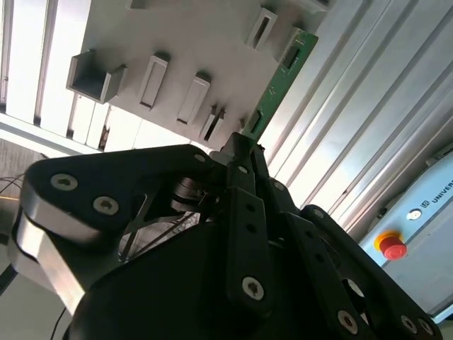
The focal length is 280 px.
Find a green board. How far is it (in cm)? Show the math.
Pixel: (302, 44)
Endpoints: (253, 137), (307, 33)
Span in the image = sqrt((307 - 253)^2 + (137 - 33)^2) = 117 px
True span ≈ 6.2 cm
Distance = focal length * true span / span in the image = 280 * 6.2 / 117 = 14.8 cm
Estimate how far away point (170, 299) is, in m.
0.06
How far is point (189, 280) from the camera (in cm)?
6.8
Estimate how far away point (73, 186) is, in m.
0.07
